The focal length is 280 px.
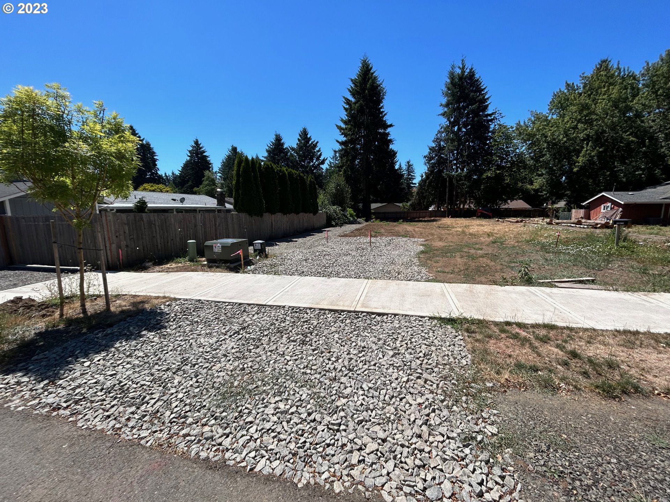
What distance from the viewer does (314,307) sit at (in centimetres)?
536

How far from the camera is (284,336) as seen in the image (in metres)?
4.25

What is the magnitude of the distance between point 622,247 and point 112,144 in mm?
16739

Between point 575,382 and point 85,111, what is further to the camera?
point 85,111

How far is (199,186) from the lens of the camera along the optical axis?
56344mm

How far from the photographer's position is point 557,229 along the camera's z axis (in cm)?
2147

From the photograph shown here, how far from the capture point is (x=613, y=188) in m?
30.9

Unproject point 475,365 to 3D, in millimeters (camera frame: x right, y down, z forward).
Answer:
(1763, 1438, 3492)

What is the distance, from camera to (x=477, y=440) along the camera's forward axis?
2.37 meters

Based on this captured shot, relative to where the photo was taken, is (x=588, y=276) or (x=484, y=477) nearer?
(x=484, y=477)

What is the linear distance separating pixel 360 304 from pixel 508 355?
8.35ft

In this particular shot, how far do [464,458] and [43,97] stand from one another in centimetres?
713

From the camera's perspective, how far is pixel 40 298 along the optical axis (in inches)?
233

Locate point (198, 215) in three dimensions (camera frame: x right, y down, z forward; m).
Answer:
(-5.61, -1.44, 11.39)

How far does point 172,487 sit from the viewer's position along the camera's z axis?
2.03 meters

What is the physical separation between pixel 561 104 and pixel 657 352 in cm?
4823

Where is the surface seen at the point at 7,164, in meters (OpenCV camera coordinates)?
(-4.81, -1.27, 4.07)

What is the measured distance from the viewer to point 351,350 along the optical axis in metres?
3.84

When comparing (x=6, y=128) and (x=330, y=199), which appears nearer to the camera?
(x=6, y=128)

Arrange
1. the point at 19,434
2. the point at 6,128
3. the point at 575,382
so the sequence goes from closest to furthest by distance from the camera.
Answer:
1. the point at 19,434
2. the point at 575,382
3. the point at 6,128

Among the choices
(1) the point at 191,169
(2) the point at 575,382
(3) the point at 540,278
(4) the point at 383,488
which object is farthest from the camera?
(1) the point at 191,169

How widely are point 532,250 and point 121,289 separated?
14939 millimetres

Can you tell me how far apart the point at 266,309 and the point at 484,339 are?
146 inches
